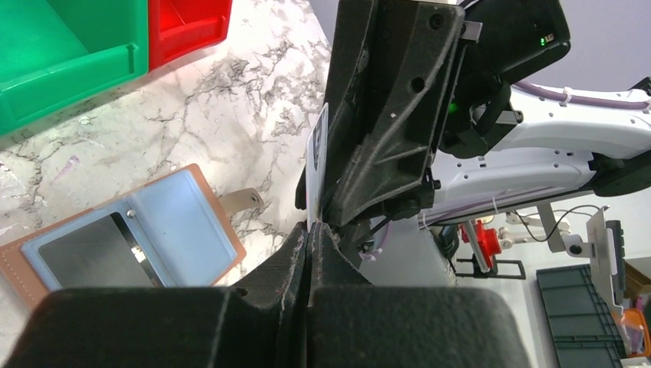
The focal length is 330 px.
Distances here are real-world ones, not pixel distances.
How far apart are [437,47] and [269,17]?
16.25 inches

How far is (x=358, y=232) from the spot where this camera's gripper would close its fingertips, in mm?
382

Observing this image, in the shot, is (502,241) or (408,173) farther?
(502,241)

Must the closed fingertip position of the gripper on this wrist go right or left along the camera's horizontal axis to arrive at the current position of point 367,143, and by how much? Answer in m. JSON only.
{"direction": "right", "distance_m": 0.027}

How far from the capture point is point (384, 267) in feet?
1.98

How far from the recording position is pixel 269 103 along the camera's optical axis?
1.463ft

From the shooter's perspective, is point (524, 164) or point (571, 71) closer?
point (524, 164)

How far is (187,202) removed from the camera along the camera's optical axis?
0.952 feet

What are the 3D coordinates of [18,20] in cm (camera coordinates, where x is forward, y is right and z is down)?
(22.4, -21.0, -11.4)

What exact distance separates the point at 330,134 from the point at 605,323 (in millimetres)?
2684

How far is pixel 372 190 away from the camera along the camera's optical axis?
0.602ft

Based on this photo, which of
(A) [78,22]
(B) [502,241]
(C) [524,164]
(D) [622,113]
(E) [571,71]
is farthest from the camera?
(B) [502,241]

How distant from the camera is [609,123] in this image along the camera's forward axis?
0.33 meters

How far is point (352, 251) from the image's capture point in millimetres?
516

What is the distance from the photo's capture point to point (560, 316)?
2217 millimetres

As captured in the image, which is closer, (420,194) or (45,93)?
(45,93)

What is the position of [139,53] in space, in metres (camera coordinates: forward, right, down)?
(0.245, -0.141, -0.100)

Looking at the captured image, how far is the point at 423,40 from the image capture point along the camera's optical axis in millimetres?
169

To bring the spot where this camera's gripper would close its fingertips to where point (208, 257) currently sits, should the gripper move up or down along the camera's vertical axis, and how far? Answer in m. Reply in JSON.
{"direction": "down", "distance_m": 0.043}

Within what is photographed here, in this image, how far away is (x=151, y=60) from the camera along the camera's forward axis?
0.26 m

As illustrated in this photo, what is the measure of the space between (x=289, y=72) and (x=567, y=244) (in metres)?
0.68

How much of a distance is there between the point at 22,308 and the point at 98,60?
158mm

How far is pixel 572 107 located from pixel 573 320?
2464 mm

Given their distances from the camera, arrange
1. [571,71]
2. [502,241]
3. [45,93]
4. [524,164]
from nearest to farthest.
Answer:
1. [45,93]
2. [524,164]
3. [571,71]
4. [502,241]

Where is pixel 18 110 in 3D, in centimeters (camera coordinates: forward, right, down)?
(18.0, -17.0, -4.3)

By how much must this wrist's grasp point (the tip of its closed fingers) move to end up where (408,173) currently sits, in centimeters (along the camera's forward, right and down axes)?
(5.8, 5.7, -2.8)

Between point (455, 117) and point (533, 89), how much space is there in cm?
10.7
